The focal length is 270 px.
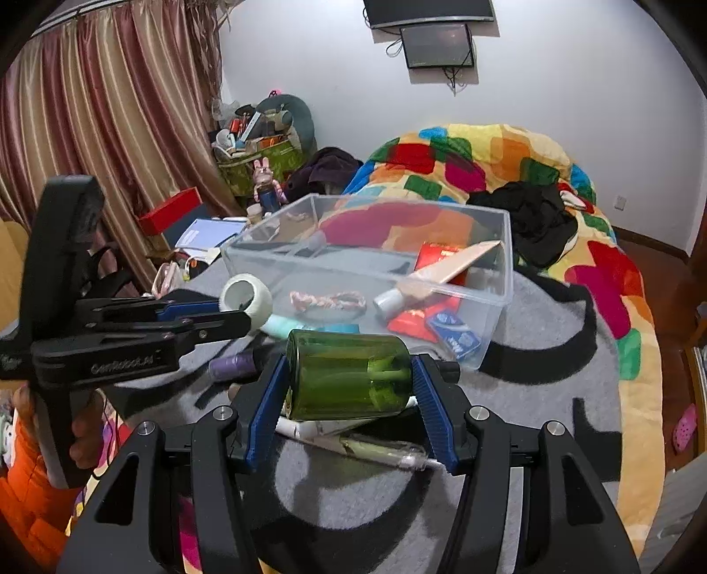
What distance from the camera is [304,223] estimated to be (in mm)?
355

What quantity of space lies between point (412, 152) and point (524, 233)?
0.44m

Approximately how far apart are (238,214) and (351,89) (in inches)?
48.12

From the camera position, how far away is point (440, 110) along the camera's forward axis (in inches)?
51.49

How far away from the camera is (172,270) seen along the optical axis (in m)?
0.73

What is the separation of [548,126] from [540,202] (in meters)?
1.11

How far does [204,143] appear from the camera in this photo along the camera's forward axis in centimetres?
158.9

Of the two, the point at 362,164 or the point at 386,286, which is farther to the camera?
the point at 362,164

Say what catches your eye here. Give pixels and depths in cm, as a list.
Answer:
- green bottle (348,375): 10.4 cm
- patchwork blanket (486,159): 70.1 cm

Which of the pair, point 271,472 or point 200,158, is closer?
point 271,472

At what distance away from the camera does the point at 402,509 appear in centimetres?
11.6

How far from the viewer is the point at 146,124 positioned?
1.15m

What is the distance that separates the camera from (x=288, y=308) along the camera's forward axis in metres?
0.26

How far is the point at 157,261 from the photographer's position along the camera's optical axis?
3.321 ft

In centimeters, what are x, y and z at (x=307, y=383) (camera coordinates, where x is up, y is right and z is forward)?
(-3.4, -1.5, 9.9)

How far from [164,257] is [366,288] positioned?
3.646ft

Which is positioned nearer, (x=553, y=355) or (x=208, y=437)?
(x=208, y=437)

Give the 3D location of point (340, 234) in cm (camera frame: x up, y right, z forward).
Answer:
(8.0, -0.9, 36.9)
